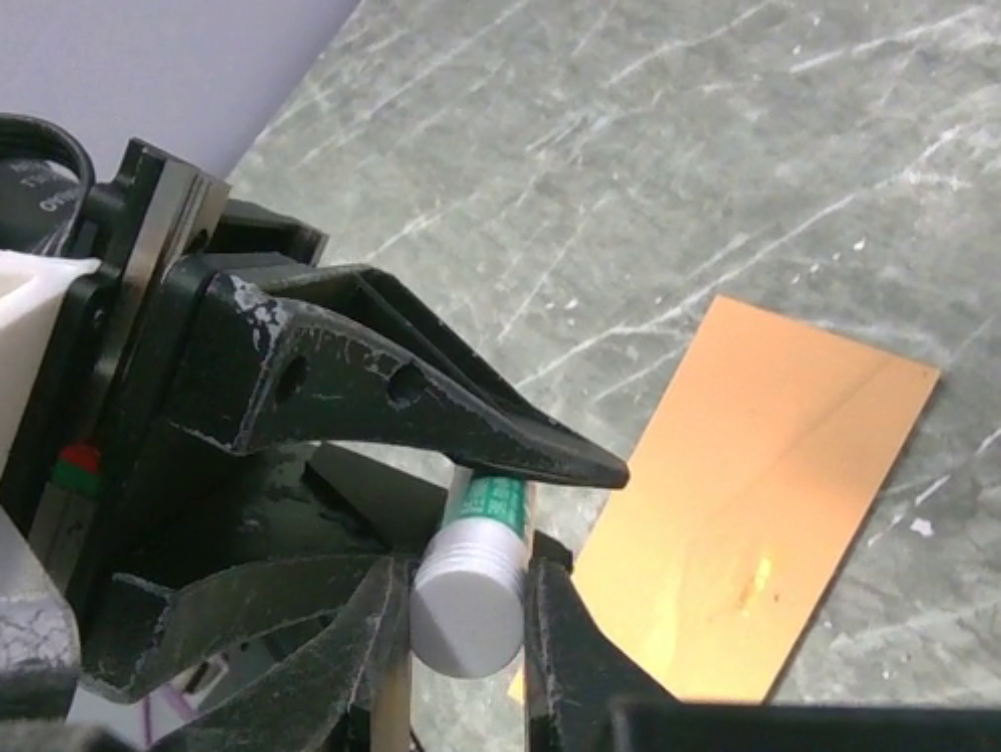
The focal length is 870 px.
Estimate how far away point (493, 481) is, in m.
0.177
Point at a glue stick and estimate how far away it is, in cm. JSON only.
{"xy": [465, 596], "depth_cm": 12.8}
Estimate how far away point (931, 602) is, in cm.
34.3
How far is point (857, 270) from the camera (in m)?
0.383
